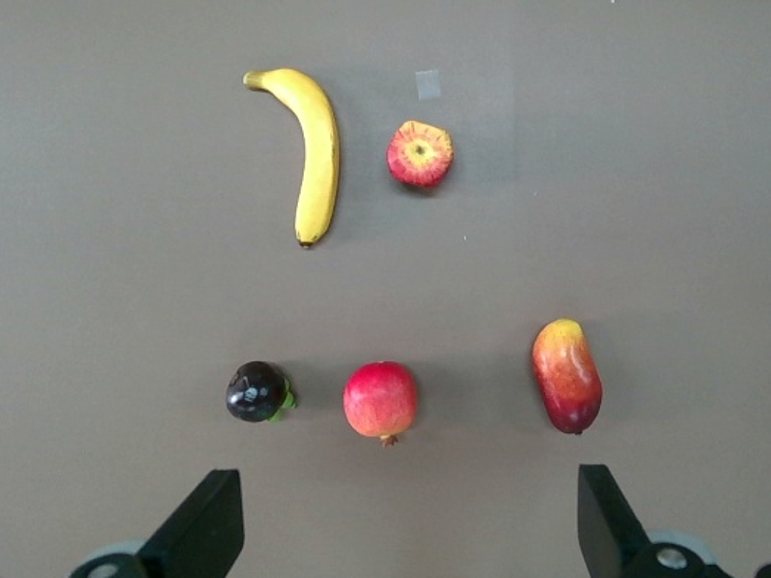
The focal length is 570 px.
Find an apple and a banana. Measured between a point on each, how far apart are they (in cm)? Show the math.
Apple: at (420, 154), depth ≈ 55.4 cm
Banana: at (292, 87), depth ≈ 57.9 cm
Difference in the image plane ≈ 15.0 cm
Depth difference = 57.9 − 55.4 = 2.5 cm
Straight-line distance = √(difference in the image plane² + depth difference²) = √(15.0² + 2.5²) = 15.2 cm
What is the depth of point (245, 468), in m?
0.637
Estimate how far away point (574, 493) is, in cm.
64.5
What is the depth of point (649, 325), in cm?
63.0
